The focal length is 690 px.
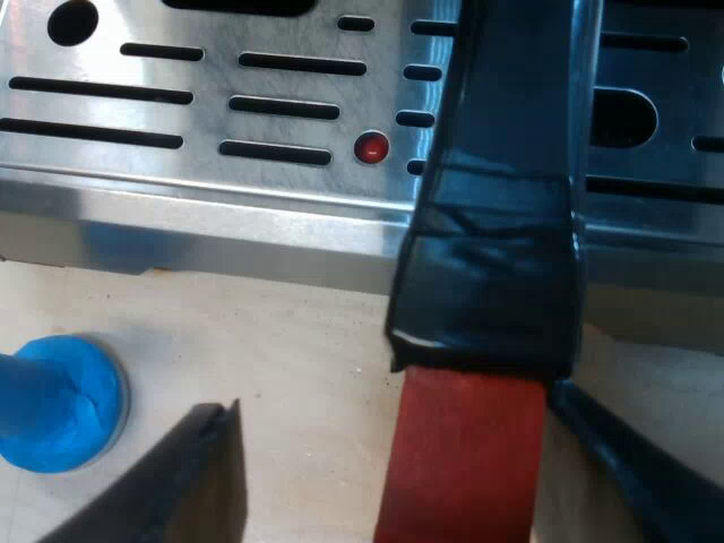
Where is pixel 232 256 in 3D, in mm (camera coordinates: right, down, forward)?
(-47, -9, 231)

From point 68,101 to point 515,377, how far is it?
200mm

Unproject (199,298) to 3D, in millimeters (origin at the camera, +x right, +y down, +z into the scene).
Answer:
(-68, 5, 272)

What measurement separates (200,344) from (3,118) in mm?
103

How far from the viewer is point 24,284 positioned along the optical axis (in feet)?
0.93

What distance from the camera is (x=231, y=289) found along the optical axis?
271mm

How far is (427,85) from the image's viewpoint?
0.720 ft

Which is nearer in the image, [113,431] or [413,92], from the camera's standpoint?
[413,92]

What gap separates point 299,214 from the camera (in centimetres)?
21.6

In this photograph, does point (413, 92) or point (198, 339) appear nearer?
point (413, 92)

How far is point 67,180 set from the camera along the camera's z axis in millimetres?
227

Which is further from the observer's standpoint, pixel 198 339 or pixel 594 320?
pixel 198 339

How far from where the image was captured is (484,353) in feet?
0.30

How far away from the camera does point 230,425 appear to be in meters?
0.11

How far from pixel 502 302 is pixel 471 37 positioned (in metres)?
0.04

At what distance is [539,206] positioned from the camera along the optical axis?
95mm

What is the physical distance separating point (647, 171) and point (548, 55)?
11.6 centimetres

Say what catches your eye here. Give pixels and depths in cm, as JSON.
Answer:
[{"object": "taped handle", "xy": [498, 249], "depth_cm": 9.4}, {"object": "blue tamper", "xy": [57, 402], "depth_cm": 23.9}]
